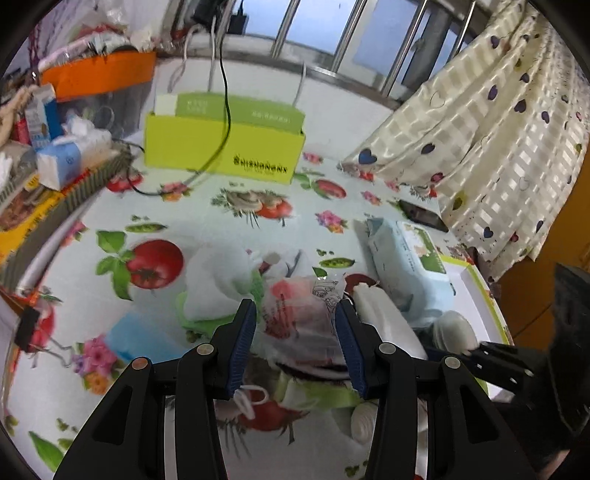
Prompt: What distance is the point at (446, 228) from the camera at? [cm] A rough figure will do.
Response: Approx. 51 cm

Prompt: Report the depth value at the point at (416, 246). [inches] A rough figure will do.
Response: Approx. 10 in

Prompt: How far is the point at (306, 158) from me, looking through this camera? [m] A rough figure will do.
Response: Approx. 0.52 m

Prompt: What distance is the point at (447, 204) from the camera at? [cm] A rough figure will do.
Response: Approx. 64 cm

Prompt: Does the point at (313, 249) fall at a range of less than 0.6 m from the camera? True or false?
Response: True

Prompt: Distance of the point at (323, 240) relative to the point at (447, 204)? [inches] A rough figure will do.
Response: Approx. 24 in

